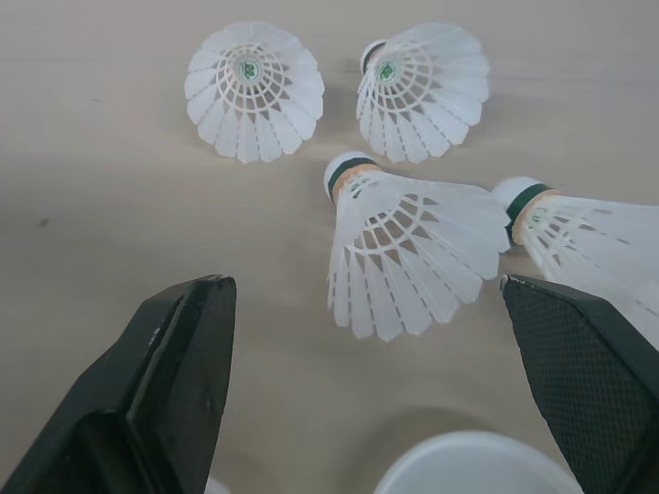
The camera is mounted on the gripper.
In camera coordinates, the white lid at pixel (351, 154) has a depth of 8.3 in.
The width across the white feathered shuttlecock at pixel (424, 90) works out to 2.8 in.
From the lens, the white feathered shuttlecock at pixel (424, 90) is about 8.7 in away.
